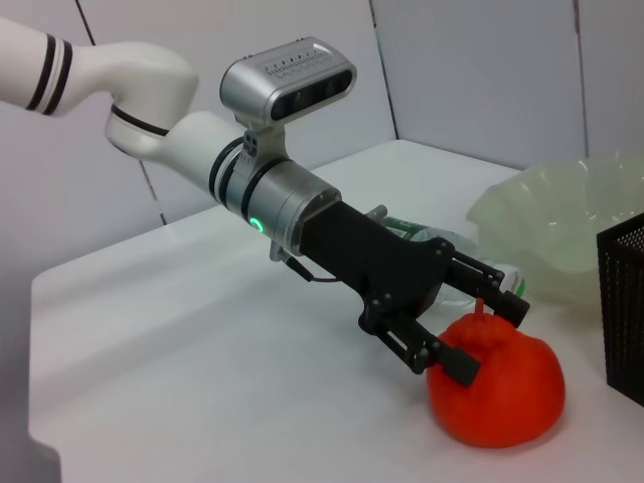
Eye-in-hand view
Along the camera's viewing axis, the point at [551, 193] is 23.7 in out.
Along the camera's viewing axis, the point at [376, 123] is 39.8 in out.
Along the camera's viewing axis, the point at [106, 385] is 21.7 in out.
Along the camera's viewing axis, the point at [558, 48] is 25.3 in out.
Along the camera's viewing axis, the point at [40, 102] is 17.4 in out.
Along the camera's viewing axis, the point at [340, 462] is 15.6 in out.
